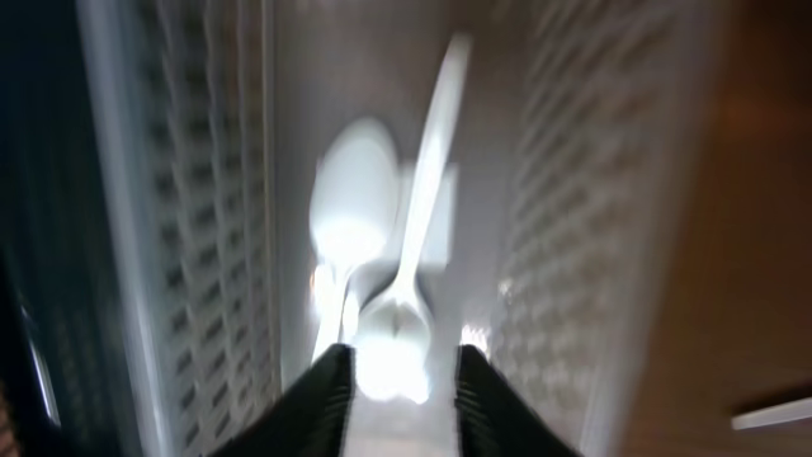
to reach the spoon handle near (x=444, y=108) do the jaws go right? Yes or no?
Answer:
Yes
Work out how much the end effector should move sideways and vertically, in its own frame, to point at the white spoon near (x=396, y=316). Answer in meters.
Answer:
Left: 0.003 meters and down: 0.046 meters
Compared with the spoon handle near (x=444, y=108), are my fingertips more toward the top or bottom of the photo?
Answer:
Bottom
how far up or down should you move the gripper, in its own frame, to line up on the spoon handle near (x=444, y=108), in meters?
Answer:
Up: 0.045 meters
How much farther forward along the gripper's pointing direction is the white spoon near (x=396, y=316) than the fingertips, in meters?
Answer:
Roughly 0.085 meters
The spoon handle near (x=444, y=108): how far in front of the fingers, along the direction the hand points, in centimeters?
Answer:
Roughly 10.2 centimeters
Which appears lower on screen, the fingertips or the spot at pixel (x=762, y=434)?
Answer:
The spot at pixel (x=762, y=434)
